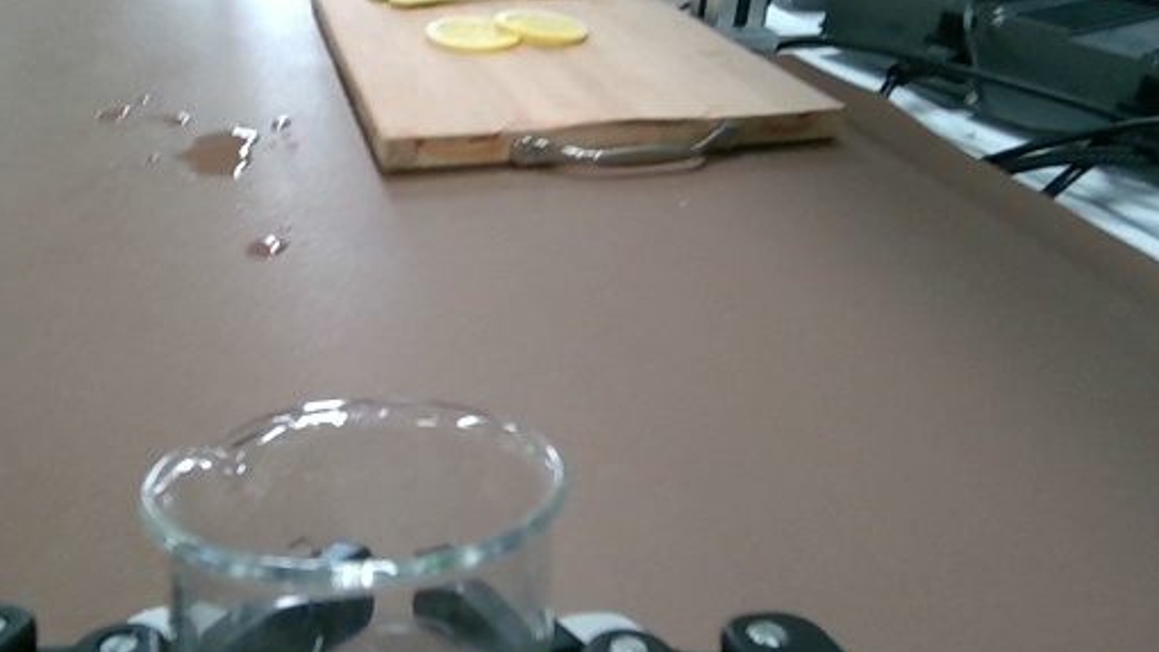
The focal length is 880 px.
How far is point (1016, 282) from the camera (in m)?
0.33
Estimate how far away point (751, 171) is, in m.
0.41
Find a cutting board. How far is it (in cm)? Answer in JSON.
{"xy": [653, 76], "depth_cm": 47.8}
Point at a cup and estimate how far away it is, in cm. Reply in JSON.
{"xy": [314, 641], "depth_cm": 10.2}
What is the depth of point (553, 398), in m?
0.27
